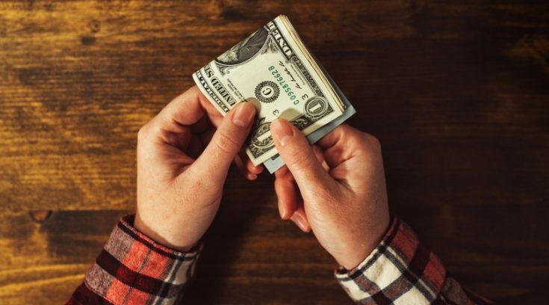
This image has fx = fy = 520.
i need the depth for the one dollar bill at pixel (272, 85)
A rough figure will do.
Answer:
13 inches
